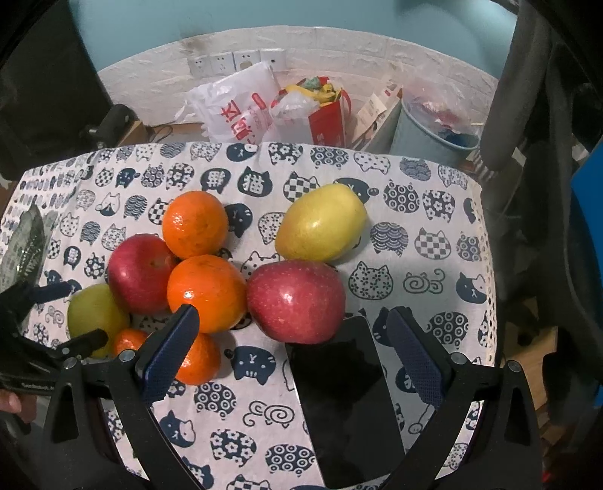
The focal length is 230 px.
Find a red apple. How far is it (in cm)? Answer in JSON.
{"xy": [296, 300], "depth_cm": 14.1}
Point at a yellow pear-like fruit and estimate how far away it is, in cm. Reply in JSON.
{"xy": [323, 223], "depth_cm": 16.8}
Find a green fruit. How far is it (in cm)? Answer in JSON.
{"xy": [109, 319], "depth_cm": 15.8}
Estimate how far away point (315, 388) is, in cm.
16.3
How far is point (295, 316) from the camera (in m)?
0.140
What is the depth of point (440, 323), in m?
0.169
